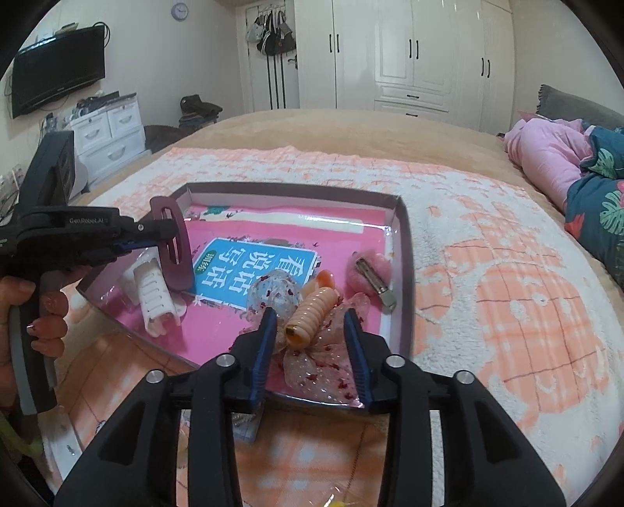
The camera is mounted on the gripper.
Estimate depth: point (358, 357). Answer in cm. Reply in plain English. Point (358, 357) appears at a camera distance of 8.2 cm.
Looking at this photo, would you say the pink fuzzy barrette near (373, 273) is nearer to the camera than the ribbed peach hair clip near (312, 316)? No.
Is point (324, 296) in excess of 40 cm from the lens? No.
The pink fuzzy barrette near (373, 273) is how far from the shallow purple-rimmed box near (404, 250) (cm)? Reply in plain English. A straight line from the shallow purple-rimmed box near (404, 250) to the pink fuzzy barrette near (373, 273) would be 4.5 cm long.
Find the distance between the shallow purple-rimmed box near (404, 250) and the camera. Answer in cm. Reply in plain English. Along the camera's viewing axis, the shallow purple-rimmed box near (404, 250) is 20.2 cm out.
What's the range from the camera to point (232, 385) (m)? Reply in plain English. Measured from the camera, point (232, 385) is 0.067 m away.
